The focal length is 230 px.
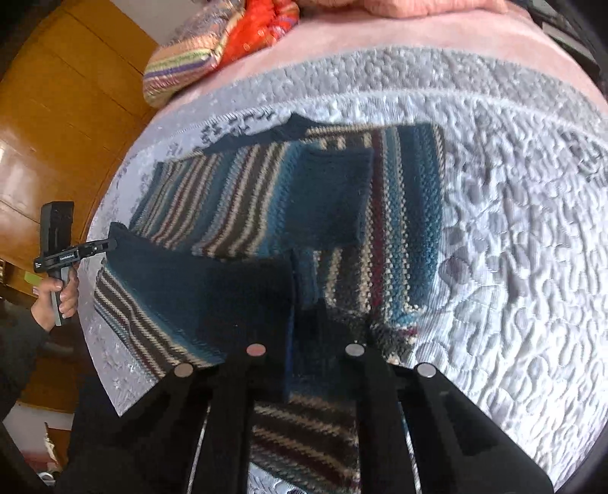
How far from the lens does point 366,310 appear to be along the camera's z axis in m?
0.14

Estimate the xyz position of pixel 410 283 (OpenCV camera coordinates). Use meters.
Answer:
(0.067, 0.022, 0.136)

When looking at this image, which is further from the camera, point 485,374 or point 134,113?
point 134,113

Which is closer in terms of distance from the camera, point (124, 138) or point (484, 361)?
point (484, 361)

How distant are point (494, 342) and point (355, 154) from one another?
19.5 centimetres

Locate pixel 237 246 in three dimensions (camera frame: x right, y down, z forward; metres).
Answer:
(-0.066, -0.003, 0.218)

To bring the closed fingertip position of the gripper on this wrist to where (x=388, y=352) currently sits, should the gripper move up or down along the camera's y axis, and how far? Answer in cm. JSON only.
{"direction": "down", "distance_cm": 3.1}

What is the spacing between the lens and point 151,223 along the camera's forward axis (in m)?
0.33

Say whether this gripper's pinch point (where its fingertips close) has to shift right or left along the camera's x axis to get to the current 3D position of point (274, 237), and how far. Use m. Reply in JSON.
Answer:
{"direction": "left", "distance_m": 0.028}

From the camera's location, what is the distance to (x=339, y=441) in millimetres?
125

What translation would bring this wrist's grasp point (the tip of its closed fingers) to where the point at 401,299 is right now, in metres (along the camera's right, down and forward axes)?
(0.059, -0.005, 0.005)

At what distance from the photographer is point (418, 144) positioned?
168mm

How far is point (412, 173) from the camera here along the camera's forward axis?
16.2 centimetres

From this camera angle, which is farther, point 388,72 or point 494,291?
point 388,72

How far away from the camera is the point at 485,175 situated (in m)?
0.16

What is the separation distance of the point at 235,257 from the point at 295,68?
15.84 inches

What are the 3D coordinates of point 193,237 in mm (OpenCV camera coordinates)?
(-134, -13, 256)

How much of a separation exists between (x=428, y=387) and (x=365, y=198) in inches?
5.65

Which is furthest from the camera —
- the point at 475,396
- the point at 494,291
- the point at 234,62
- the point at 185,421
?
the point at 234,62

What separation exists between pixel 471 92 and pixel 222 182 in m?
0.34

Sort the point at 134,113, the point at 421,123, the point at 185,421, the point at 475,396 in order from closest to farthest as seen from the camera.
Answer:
the point at 185,421
the point at 475,396
the point at 421,123
the point at 134,113

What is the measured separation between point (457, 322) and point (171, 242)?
321mm

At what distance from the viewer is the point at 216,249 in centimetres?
22.5

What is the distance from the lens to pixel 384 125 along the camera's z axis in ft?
0.72

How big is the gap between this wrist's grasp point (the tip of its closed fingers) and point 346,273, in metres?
0.05

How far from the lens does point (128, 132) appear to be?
56.49 inches

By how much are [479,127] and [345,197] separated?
176mm
